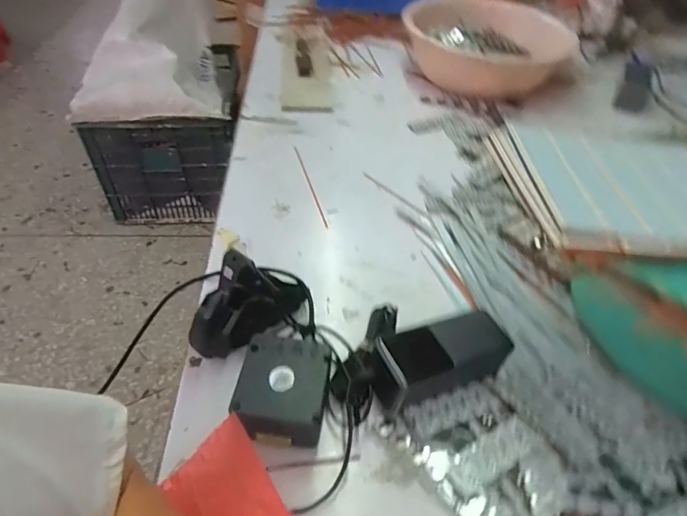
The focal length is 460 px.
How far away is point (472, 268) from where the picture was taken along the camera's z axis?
1.747 feet

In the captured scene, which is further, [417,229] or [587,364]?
[417,229]

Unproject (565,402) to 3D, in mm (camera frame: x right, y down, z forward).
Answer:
(203, 132, 417)

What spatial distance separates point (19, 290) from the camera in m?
1.418

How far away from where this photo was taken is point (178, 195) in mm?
1598

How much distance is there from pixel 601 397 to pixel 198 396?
14.74 inches

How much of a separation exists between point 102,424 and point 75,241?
1504 millimetres

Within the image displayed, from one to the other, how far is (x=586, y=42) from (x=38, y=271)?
1.688 m

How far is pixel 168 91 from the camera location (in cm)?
139.4

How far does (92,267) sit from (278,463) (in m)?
1.353

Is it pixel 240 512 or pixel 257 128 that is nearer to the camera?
pixel 240 512

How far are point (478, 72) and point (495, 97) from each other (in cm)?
8.5

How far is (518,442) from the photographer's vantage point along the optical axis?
37.7 centimetres

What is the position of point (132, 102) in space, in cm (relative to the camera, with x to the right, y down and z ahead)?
(-62.6, -46.3, 135.6)

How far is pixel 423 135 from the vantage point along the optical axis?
2.489 feet

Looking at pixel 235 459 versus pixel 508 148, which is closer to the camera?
pixel 235 459

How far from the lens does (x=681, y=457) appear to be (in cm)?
38.6

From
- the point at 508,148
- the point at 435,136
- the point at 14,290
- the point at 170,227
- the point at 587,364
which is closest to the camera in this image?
the point at 508,148

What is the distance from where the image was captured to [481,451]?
1.224 ft

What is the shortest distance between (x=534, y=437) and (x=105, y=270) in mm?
1462

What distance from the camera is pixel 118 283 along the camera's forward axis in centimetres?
145.9

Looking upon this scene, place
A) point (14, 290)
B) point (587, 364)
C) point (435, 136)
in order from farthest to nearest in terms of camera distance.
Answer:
1. point (14, 290)
2. point (435, 136)
3. point (587, 364)

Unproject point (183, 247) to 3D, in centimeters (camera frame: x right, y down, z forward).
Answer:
(-56.6, -3.7, 161.6)
